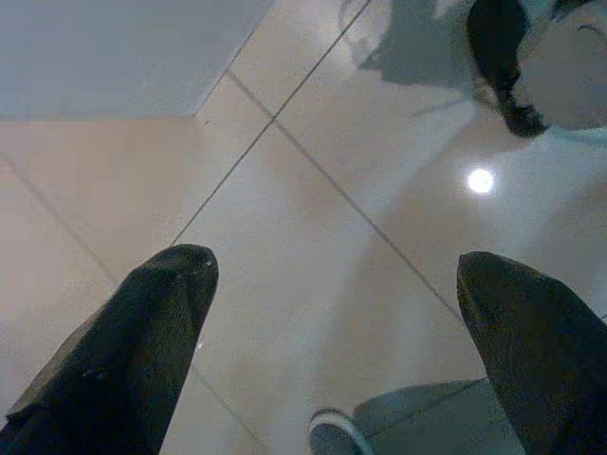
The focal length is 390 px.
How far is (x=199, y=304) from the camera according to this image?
9.0cm

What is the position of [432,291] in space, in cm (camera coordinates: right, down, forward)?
(20.5, 10.1, 59.9)

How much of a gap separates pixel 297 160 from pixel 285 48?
176 millimetres

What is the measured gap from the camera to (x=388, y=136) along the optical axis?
589 mm

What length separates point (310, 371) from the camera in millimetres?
699

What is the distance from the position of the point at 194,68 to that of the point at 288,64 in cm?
16.3

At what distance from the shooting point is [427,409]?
63.5 centimetres

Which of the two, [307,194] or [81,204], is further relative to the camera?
[81,204]

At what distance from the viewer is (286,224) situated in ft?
2.19

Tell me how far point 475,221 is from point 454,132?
0.14m

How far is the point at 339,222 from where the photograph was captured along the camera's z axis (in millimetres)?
635

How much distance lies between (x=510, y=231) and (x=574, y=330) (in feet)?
1.84

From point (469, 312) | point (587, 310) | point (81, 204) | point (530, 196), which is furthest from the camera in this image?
point (81, 204)

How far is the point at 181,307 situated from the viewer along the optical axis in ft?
0.26

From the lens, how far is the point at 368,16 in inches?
21.56

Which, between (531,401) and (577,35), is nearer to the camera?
(531,401)

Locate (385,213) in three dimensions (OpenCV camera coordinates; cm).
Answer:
(13.3, -2.3, 61.6)

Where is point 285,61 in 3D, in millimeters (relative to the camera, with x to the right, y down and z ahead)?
(-27, -264, 599)

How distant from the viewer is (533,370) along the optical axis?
71mm

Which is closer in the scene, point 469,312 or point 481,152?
point 469,312

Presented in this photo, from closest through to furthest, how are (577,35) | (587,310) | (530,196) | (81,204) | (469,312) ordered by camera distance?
1. (587,310)
2. (469,312)
3. (577,35)
4. (530,196)
5. (81,204)

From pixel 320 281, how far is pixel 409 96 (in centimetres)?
33.3

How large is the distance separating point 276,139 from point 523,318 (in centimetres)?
59.9
